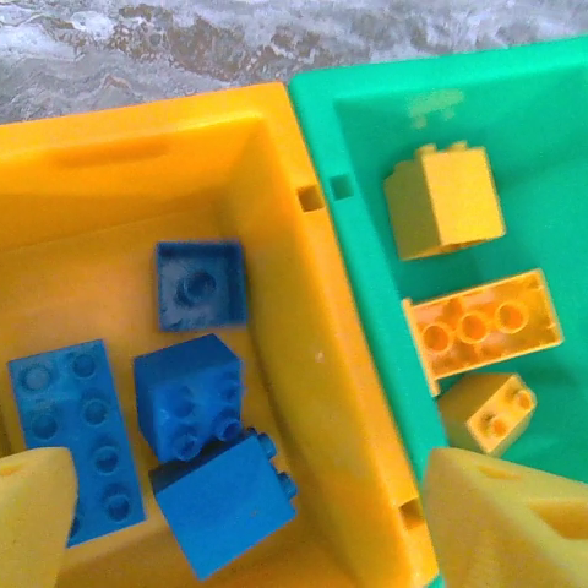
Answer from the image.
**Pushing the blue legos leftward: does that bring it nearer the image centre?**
no

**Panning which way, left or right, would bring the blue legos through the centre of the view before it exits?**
left

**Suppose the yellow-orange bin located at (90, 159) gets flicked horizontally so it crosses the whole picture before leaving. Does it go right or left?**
right

